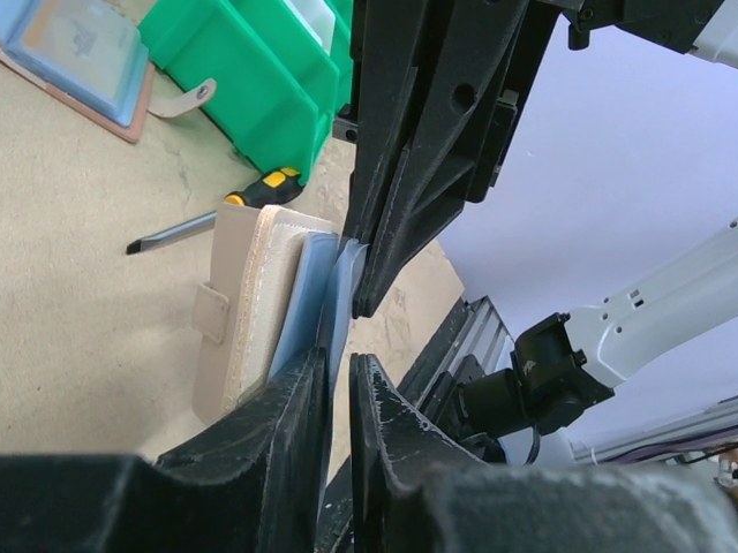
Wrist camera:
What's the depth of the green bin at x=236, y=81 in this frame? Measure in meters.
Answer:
It's roughly 0.383 meters from the lens.
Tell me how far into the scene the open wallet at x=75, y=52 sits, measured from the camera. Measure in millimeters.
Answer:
It's 306 millimeters away.
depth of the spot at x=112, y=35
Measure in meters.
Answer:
0.339 meters, roughly.
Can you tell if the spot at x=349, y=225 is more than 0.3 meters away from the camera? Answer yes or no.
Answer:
No.
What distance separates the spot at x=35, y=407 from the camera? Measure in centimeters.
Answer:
About 20.9 centimeters.
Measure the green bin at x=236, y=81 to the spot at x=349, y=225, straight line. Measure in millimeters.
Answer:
Roughly 264 millimeters.
